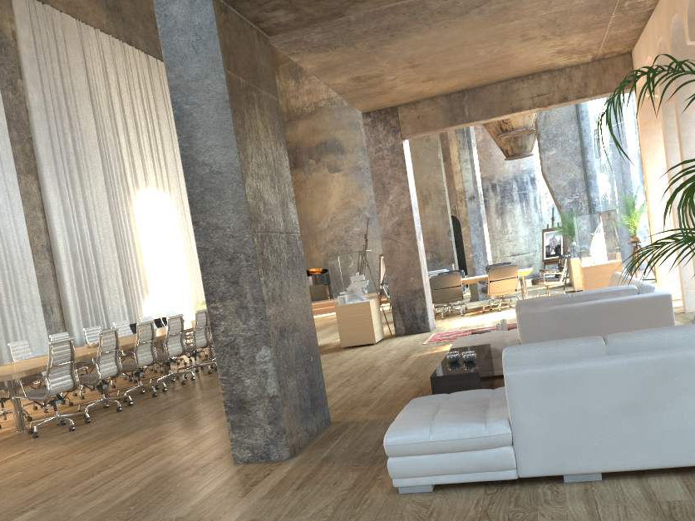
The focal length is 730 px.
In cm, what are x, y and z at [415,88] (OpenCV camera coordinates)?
(103, -261, 1161)

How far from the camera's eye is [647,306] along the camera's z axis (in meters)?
6.71

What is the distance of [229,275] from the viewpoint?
5169 millimetres

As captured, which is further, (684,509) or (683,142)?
(683,142)

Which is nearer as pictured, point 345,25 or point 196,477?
point 196,477

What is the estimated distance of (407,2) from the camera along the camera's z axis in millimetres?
7797

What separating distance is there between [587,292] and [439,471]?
143 inches

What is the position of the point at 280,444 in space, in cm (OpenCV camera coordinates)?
(-48, 131, 511)

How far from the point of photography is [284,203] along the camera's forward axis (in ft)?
19.4

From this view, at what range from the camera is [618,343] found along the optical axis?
377cm

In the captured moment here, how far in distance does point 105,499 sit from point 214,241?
1.93 metres

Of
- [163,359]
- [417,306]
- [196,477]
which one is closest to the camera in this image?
[196,477]

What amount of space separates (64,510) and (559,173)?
15.7 meters

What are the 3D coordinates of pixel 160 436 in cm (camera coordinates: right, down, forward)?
(-177, 166, 671)

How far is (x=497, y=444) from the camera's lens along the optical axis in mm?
3804

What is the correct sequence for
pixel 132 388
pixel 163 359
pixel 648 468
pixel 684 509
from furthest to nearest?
1. pixel 163 359
2. pixel 132 388
3. pixel 648 468
4. pixel 684 509

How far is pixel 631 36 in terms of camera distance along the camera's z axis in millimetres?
10795

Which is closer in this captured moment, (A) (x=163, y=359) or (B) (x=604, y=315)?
(B) (x=604, y=315)

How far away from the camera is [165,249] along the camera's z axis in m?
21.6

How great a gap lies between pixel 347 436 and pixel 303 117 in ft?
74.0

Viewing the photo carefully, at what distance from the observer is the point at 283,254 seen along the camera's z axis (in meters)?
5.68

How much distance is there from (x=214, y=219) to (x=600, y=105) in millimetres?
47629

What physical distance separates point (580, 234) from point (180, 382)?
49789mm
